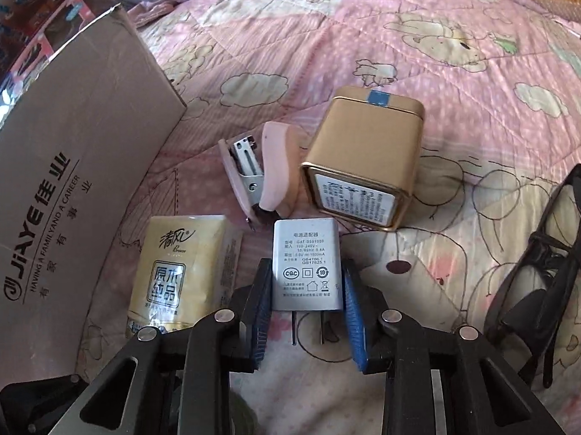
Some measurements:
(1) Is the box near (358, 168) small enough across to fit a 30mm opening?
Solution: No.
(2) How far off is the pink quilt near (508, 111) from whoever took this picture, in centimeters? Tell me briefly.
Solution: The depth of the pink quilt near (508, 111) is 14.9cm.
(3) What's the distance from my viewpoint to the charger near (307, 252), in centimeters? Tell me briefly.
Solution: The charger near (307, 252) lies at roughly 11.2cm from the camera.
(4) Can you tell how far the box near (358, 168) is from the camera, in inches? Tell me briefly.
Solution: The distance from the camera to the box near (358, 168) is 3.9in.
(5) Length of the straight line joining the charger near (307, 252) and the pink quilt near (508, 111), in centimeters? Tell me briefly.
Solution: As the crow flies, the charger near (307, 252) to the pink quilt near (508, 111) is 18.7cm.
